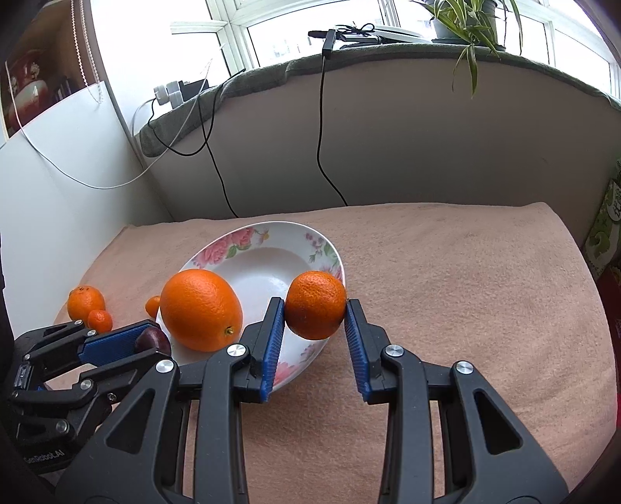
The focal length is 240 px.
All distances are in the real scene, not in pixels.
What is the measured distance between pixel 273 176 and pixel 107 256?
0.422 metres

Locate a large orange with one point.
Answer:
(85,301)

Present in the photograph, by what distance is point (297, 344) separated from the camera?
0.509ft

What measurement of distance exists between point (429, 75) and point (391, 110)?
88 mm

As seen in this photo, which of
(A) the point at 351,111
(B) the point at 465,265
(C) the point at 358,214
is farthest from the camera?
(A) the point at 351,111

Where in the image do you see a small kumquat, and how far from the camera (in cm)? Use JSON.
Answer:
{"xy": [153, 304], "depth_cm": 22.5}

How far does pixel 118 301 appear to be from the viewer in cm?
27.3

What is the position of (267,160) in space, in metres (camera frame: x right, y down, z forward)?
(-0.083, -0.155, 0.418)

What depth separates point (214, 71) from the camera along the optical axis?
0.802 m

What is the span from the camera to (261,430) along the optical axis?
0.126 metres

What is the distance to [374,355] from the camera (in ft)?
0.250

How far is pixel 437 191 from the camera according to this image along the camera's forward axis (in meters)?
0.382

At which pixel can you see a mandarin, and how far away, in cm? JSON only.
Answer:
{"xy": [315, 304], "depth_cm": 11.1}

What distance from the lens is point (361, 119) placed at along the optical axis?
0.333m

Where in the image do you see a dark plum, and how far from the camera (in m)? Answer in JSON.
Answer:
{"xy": [151, 337], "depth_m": 0.097}

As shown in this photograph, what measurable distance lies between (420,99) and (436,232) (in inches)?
8.65

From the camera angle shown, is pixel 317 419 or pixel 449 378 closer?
pixel 449 378

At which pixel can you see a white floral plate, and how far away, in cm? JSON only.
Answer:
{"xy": [272, 232], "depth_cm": 24.4}

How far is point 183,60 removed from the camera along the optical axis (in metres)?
0.592

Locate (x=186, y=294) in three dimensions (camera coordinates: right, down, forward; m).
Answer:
(-0.090, 0.036, 0.153)

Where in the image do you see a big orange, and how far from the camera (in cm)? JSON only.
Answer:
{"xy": [200, 308], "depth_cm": 14.9}

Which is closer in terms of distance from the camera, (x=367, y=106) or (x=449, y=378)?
(x=449, y=378)

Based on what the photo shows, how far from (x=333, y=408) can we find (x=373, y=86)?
1.278 feet
